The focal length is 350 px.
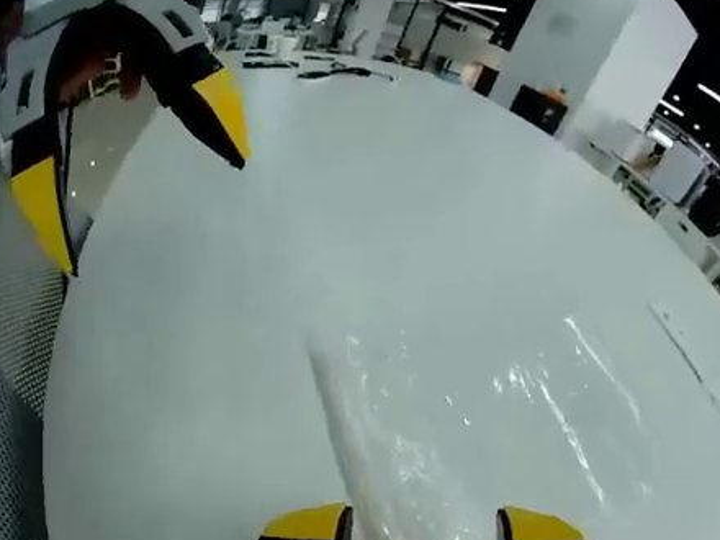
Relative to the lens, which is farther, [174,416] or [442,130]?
[442,130]

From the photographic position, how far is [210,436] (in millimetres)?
136

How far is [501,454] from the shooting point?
154 millimetres

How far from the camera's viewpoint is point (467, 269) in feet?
0.907

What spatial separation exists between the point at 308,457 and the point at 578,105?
103.37 inches

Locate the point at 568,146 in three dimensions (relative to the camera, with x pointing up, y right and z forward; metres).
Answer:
(0.985, 1.426, 2.073)

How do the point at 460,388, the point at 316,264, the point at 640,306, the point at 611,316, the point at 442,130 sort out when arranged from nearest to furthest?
the point at 460,388
the point at 316,264
the point at 611,316
the point at 640,306
the point at 442,130

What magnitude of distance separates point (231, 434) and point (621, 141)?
2.620 metres

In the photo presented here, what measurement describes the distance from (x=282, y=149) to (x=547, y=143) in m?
0.870

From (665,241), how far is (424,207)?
2.525 ft

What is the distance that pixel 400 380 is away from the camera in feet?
0.592

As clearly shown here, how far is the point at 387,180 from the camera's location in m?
0.371

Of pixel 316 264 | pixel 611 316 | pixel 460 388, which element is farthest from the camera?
pixel 611 316

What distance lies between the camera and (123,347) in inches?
6.27

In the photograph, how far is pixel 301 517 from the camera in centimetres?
7.9

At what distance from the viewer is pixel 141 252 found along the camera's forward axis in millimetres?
217

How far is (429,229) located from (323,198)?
10.0cm

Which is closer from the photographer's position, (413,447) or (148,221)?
(413,447)

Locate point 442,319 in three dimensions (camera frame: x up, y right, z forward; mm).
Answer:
(-33, 55, 224)

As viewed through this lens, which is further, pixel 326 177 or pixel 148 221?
pixel 326 177

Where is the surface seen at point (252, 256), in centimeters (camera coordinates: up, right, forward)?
(1.2, -7.5, 23.4)

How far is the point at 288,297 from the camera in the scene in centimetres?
21.2

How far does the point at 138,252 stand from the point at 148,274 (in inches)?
1.12
